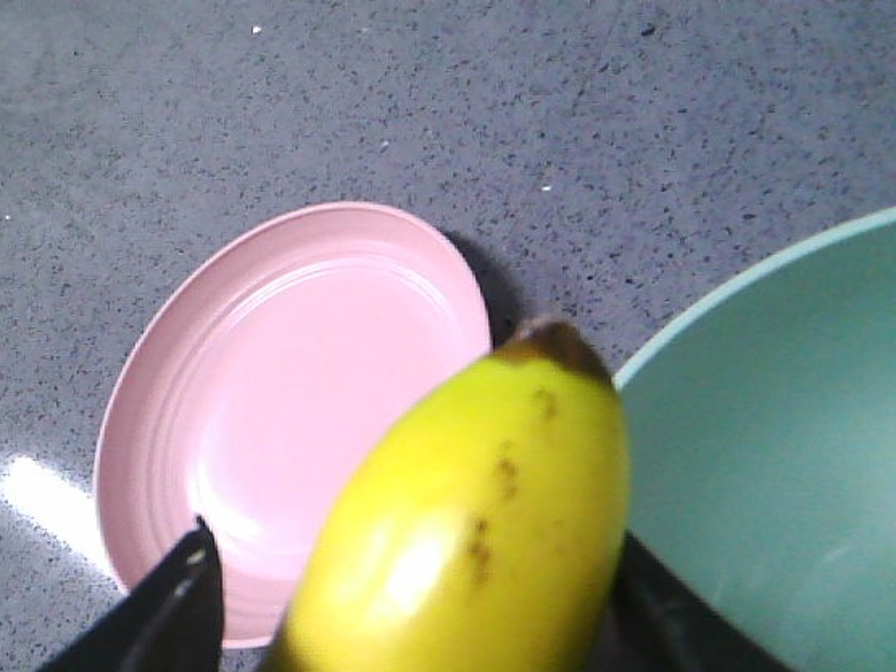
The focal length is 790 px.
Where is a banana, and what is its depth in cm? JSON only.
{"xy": [429, 651], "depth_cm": 8.1}
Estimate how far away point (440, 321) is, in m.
0.33
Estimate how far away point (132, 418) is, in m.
0.39
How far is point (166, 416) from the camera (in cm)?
38.8
